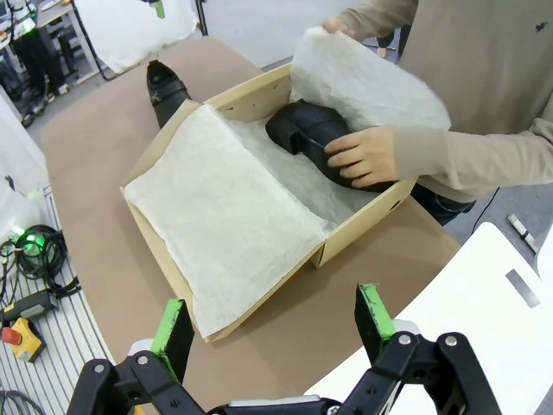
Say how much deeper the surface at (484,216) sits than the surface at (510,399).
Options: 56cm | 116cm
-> 116cm
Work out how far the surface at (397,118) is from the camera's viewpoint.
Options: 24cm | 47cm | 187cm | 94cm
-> 47cm
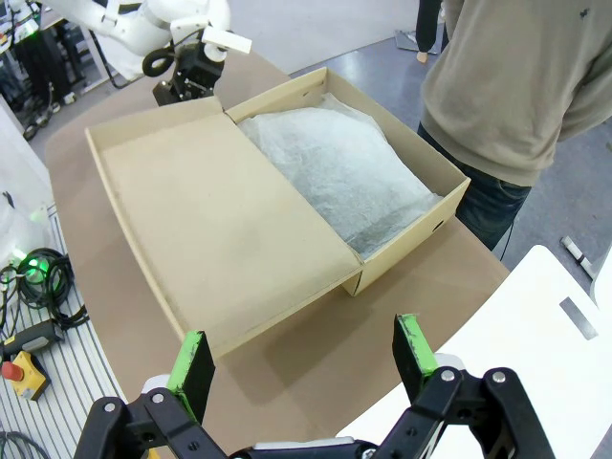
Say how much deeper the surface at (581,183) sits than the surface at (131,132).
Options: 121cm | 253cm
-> 121cm
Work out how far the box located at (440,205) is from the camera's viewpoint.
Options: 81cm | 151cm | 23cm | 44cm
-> 44cm
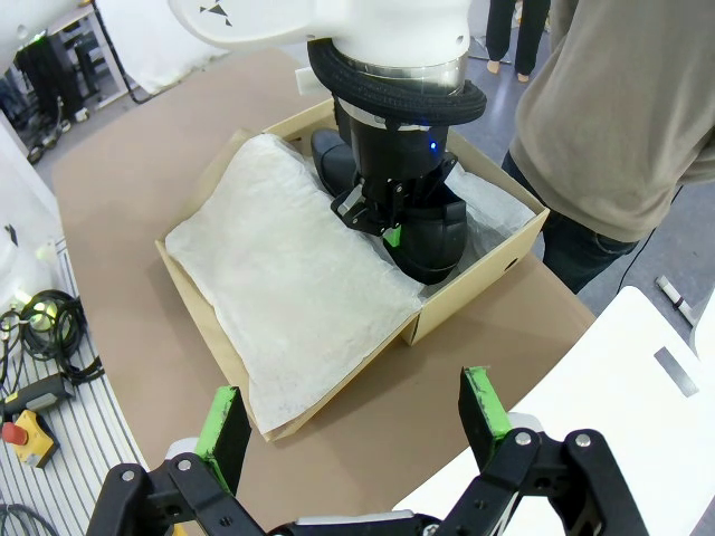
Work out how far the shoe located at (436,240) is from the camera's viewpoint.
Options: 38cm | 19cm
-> 38cm
